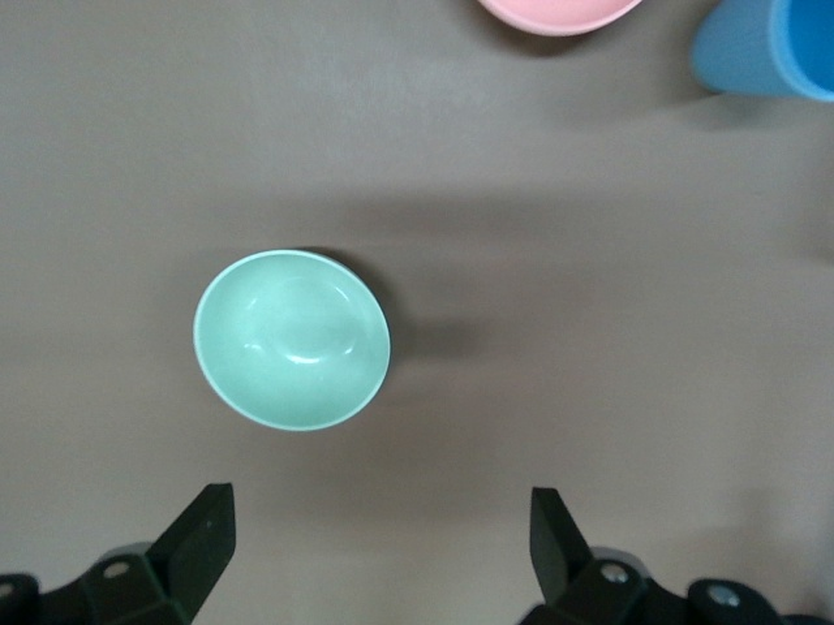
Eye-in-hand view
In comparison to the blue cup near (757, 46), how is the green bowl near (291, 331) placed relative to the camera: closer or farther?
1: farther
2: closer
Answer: 1
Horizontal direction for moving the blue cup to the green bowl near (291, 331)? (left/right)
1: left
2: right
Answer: 1
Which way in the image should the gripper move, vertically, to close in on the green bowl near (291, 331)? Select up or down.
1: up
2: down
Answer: 1
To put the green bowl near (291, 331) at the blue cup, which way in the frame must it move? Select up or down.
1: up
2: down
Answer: 1
